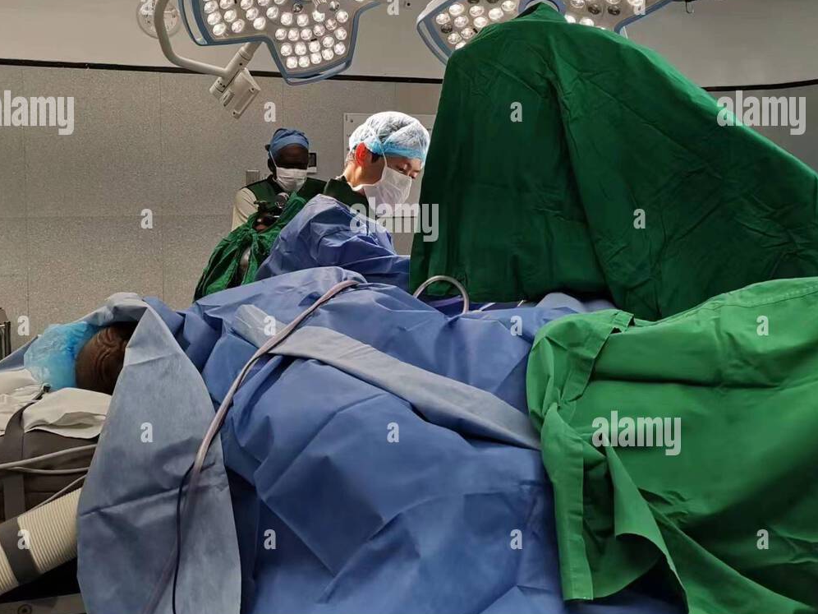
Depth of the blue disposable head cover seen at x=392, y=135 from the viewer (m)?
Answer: Roughly 4.291 m.
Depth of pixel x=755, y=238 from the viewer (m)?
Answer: Roughly 2.050 m.
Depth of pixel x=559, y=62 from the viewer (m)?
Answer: Roughly 2.326 m.
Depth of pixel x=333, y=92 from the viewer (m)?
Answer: Roughly 5.880 m.
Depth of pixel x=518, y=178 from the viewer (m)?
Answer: Roughly 2.415 m.
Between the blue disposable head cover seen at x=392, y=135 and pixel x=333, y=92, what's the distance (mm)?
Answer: Roughly 1676 mm.
